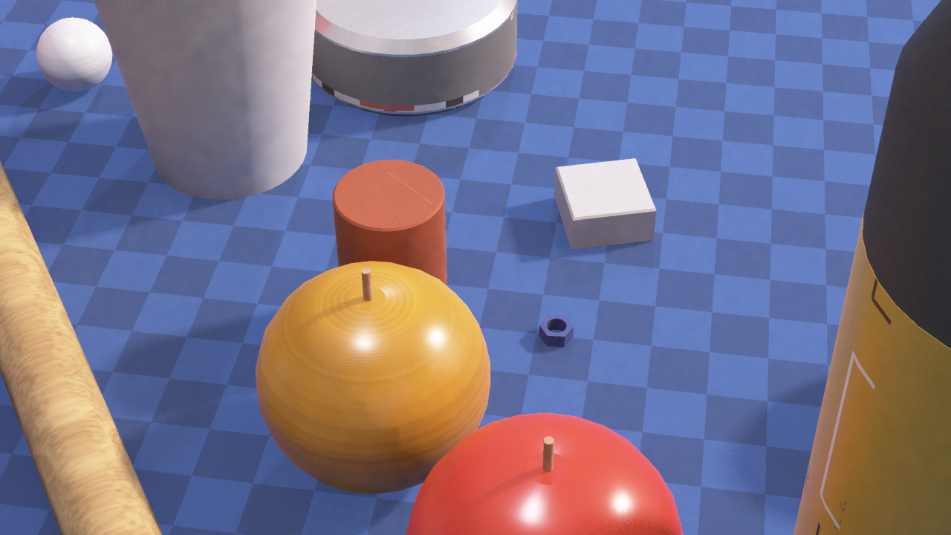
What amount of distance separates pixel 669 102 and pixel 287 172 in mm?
150

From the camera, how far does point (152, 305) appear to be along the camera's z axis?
504 mm

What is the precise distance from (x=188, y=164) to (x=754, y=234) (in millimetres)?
199

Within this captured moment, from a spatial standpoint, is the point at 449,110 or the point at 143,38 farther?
the point at 449,110

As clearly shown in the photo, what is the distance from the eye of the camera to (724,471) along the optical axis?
450 mm

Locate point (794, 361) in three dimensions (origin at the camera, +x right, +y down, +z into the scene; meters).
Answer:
(0.101, 0.030, 0.483)

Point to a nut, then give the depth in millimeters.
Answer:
(556,325), 493 millimeters

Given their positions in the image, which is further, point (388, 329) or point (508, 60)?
point (508, 60)

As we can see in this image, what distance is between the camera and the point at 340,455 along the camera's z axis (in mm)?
410

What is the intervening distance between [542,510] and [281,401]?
90mm

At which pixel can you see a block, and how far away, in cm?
(604, 203), 51.9 cm

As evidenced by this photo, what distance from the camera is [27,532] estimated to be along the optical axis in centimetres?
43.5

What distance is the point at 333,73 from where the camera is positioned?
0.575m

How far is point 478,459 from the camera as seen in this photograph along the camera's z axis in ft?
1.224

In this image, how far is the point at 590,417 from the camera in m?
0.466

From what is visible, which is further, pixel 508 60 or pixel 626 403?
pixel 508 60

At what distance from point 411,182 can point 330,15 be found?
5.06 inches

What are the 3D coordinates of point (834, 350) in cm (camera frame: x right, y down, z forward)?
(7.7, 1.8, 32.8)

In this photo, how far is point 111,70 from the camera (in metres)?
0.604
